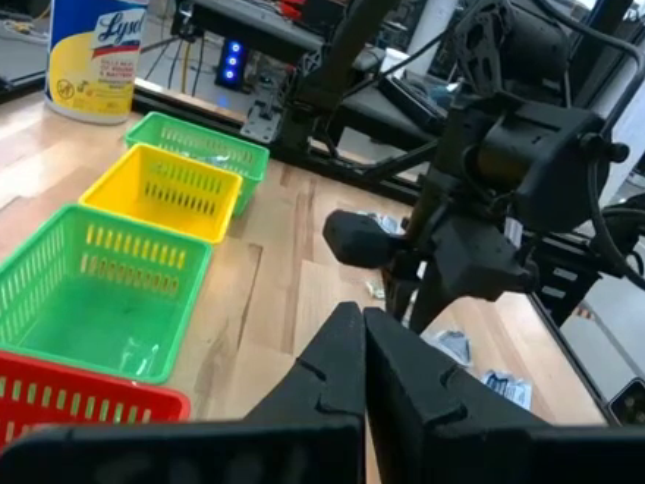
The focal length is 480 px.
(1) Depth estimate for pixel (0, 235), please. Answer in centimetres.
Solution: Roughly 39.0 centimetres.
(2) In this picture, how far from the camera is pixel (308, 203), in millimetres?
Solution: Looks like 651 millimetres.
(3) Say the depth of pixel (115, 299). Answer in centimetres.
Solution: Approximately 36.9 centimetres.
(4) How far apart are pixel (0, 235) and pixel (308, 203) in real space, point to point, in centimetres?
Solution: approx 36.3 centimetres
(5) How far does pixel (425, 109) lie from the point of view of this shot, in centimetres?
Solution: 107.8 centimetres, roughly.
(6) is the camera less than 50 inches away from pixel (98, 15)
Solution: Yes
